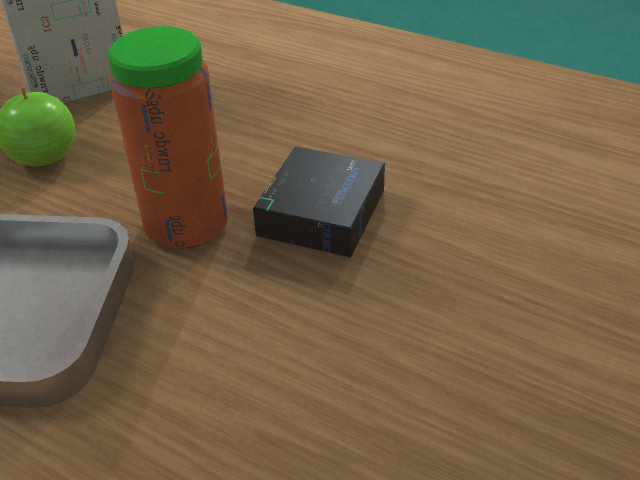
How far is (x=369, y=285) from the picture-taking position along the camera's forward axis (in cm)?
52.8

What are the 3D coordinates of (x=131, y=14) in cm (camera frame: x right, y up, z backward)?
(-20.8, 24.9, -86.1)

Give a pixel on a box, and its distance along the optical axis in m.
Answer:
(320, 201), 0.554 m

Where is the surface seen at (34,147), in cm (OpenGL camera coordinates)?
(-22.4, 7.3, -61.2)

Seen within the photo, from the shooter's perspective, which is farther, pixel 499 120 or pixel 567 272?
pixel 499 120

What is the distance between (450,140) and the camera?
0.657m

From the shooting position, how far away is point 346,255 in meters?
0.549

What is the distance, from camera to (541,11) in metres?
2.617

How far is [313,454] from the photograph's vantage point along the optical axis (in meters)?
0.429

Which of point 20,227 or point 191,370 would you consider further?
point 20,227

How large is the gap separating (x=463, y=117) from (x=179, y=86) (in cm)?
29.6

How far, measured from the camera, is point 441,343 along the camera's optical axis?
19.20 inches

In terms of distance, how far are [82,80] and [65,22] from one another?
57 millimetres

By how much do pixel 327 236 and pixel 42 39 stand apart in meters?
0.329

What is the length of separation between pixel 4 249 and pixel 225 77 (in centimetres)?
28.3

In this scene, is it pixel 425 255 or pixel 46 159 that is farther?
pixel 46 159

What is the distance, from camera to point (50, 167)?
643mm

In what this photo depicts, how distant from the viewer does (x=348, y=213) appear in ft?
1.782
